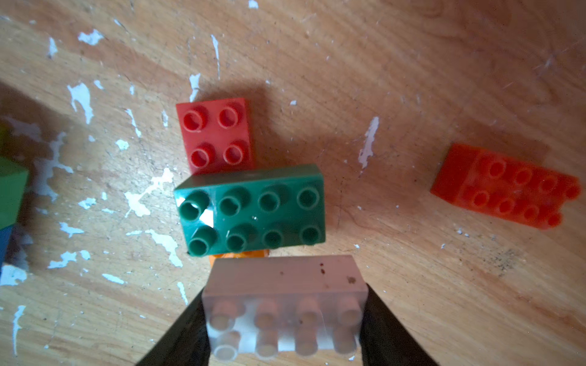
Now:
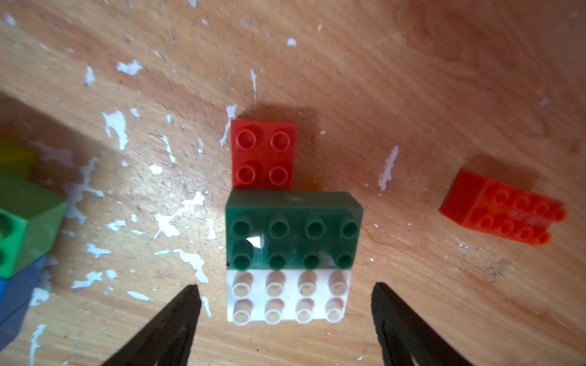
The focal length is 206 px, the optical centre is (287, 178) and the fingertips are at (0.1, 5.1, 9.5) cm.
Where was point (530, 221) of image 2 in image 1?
[535, 198]
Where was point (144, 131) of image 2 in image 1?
[109, 104]
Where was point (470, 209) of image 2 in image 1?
[461, 185]
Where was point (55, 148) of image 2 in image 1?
[24, 122]
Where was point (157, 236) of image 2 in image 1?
[127, 216]
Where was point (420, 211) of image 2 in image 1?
[409, 192]
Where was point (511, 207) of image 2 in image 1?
[510, 182]
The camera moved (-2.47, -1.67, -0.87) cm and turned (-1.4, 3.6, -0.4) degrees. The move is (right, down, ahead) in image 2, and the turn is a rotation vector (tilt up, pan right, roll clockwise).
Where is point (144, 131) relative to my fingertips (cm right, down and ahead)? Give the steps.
Same point in image 1: (109, 104)
Lens distortion: small
Corrected for the turn = (109, 104) rotated by (1.4, -3.6, 0.4) degrees = (84, 92)
Shift in x = 84 − 144 = -60 px
Pixels from centre = 84 − 287 = -203 px
Depth = (focal length × move right − pixels from centre × move ahead) ÷ shift = (206 × (-2.47) − (-203) × (-0.87)) ÷ (-60) = (-508.82 − 176.61) ÷ (-60) = -685.43 ÷ (-60) = 11.4 cm
Right of the camera ≈ -7.9 cm
Down from the camera ≈ -2.4 cm
From the fingertips = (right, down, depth) − fingertips = (-7.9, -2.4, 11.4) − (0.1, 5.1, 9.5) = (-8.0, -7.5, 1.9) cm
Between the fingers? no
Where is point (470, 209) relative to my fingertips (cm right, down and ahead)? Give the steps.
Same point in image 1: (461, 185)
Lens distortion: small
Corrected for the turn = (461, 185) rotated by (1.4, -3.6, 0.4) degrees = (440, 181)
Shift in x = 440 − 470 = -30 px
Pixels from centre = 440 − 287 = 153 px
Depth = (focal length × move right − pixels from centre × move ahead) ÷ shift = (206 × (-2.47) − 153 × (-0.87)) ÷ (-30) = (-508.82 − (-133.11)) ÷ (-30) = -375.71 ÷ (-30) = 12.5 cm
Right of the camera = (x − centre x) × depth ÷ focal length = (470 − 287) × 12.5 ÷ 206 = 11.1 cm
Down from the camera = (y − centre y) × depth ÷ focal length = (209 − 178) × 12.5 ÷ 206 = 1.9 cm
From the fingertips = (right, down, depth) − fingertips = (11.1, 1.9, 12.5) − (0.1, 5.1, 9.5) = (11.0, -3.2, 3.0) cm
Between the fingers? no
